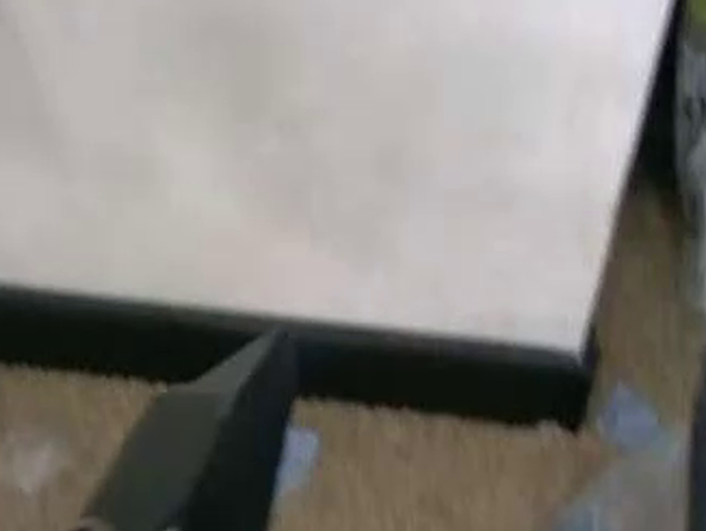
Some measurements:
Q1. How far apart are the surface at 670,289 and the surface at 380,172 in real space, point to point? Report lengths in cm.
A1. My estimate is 25.8cm.

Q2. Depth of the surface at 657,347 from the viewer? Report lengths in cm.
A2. 48.3cm from the camera.

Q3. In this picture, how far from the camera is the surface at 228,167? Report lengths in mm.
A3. Around 402mm.

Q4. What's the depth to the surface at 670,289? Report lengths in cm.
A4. Estimated at 51.0cm.

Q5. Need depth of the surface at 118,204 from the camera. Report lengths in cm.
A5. The surface at 118,204 sits about 42.2cm away.

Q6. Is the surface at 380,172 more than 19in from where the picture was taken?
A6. no

